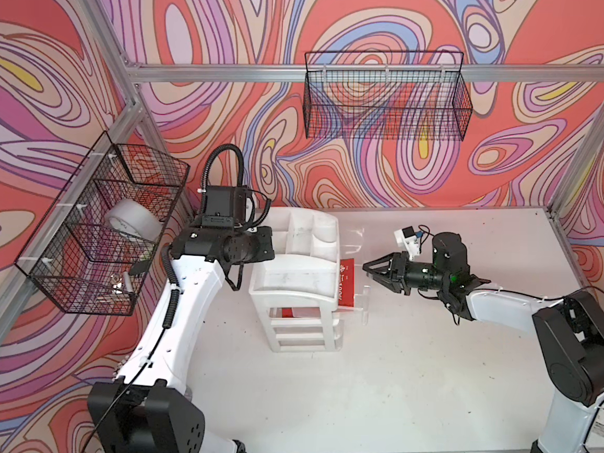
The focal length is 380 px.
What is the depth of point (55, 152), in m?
0.713
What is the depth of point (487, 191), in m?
1.226
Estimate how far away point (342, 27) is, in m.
0.863
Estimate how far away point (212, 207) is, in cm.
60.3
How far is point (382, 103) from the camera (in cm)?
100.3
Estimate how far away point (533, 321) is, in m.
0.530
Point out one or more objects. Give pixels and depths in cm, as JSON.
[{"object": "white tape roll", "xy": [131, 218], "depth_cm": 74.9}]
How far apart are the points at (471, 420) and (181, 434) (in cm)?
62.5
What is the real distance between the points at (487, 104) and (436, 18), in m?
0.263
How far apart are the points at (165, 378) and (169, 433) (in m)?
0.058
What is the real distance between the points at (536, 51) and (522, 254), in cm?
53.5
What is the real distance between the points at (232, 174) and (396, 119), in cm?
51.9
